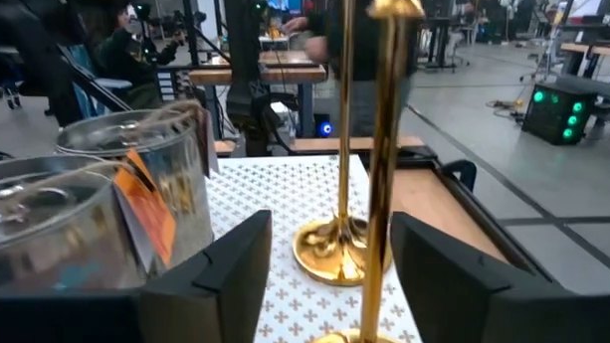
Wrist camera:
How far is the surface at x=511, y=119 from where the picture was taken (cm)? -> Its depth is about 361.8 cm.
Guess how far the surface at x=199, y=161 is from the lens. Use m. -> That's 0.200 m.
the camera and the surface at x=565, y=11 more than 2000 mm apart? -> yep
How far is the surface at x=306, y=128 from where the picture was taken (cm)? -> 199.4 cm, roughly.
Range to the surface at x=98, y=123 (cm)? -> I'd estimate 20.0 cm.
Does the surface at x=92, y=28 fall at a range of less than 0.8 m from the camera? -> yep
